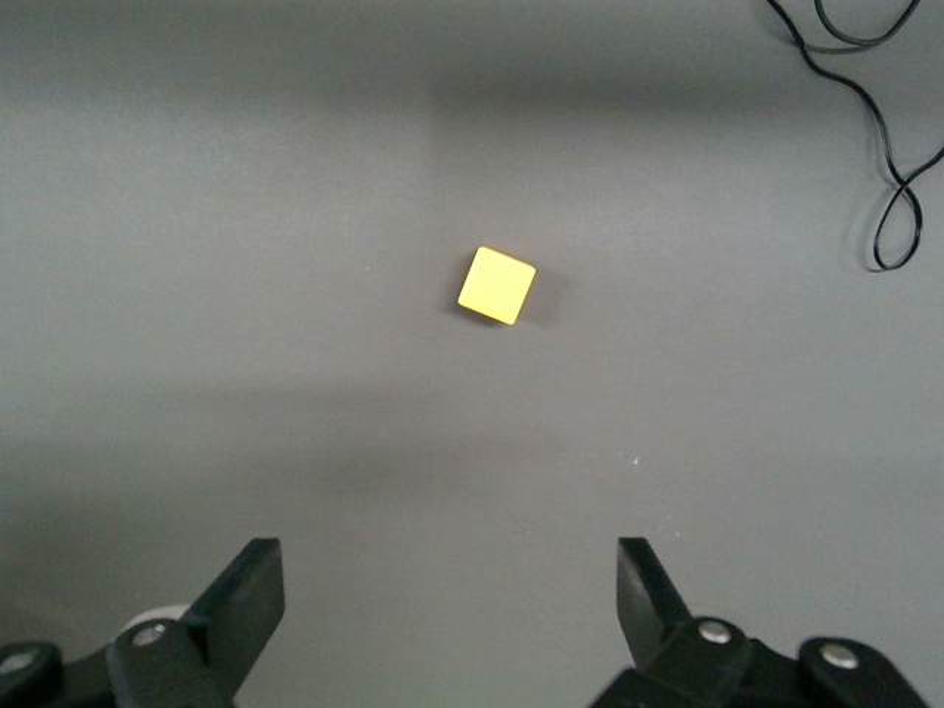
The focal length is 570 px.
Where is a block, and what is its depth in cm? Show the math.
Pixel: (499, 279)
Endpoints: (484, 315), (508, 256)
Apparent size = sqrt((508 - 484)^2 + (315 - 256)^2) = 64 px
Actual size ≈ 5.2 cm
Distance from the camera = focal length * actual size / apparent size = 570 * 5.2 / 64 = 46.3 cm
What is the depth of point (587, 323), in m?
0.521
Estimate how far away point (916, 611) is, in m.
0.564
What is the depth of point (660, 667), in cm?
9.3
